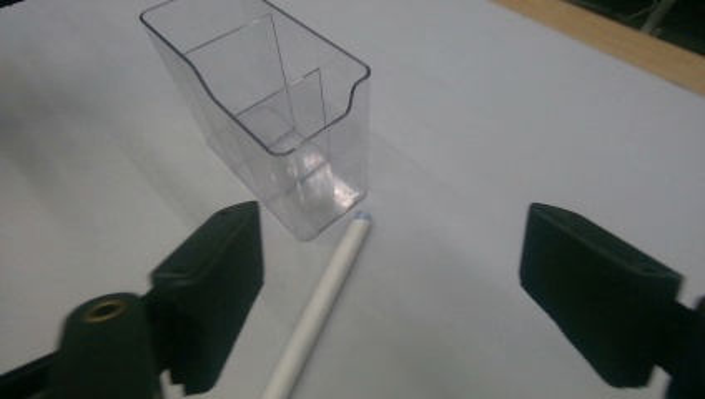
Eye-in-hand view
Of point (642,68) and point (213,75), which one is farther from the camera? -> Point (642,68)
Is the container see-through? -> Yes, the container is clear.
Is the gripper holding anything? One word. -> No
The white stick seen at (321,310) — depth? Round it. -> 0.20 m
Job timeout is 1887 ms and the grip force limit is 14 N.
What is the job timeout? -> 1887 ms
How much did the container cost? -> I can't tell its price from the photo.
